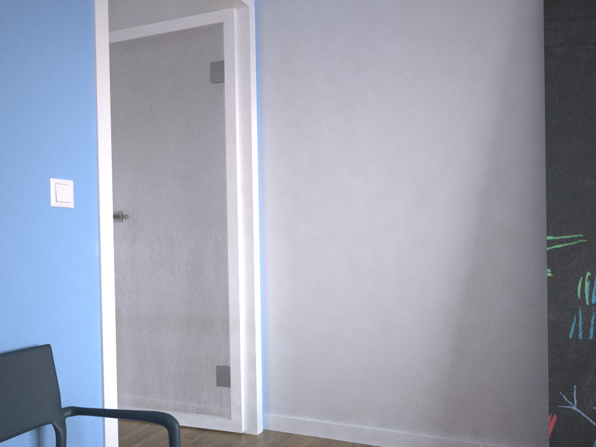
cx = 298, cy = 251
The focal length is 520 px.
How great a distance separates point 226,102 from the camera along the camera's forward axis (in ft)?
8.23

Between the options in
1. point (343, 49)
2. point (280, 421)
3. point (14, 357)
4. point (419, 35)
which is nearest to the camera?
point (14, 357)

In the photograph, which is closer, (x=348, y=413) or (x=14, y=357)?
(x=14, y=357)

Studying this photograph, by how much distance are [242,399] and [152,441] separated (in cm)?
46

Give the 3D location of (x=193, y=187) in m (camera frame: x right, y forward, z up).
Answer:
(-0.53, 2.60, 0.33)

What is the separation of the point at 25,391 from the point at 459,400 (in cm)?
167

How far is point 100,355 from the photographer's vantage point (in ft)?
5.30

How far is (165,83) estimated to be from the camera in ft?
8.66

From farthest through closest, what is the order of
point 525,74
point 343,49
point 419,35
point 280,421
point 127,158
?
point 127,158, point 280,421, point 343,49, point 419,35, point 525,74

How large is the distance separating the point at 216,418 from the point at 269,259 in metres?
0.83

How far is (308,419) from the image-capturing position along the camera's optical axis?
8.20 feet

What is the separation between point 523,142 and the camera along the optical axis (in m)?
2.08

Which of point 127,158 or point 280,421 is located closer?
point 280,421

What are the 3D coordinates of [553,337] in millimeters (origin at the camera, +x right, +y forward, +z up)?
(942, 1897, -314)

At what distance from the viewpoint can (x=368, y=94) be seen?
234 centimetres

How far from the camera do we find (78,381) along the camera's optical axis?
153 cm

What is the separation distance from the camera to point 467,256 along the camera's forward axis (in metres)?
2.18

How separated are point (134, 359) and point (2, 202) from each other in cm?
159

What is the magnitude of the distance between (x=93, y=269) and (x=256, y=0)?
5.52 feet

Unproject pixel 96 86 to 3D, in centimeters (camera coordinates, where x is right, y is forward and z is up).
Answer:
(-63, 160, 51)

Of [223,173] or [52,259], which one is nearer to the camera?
[52,259]

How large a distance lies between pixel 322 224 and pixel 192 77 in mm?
994

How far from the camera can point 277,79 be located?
2.53 metres
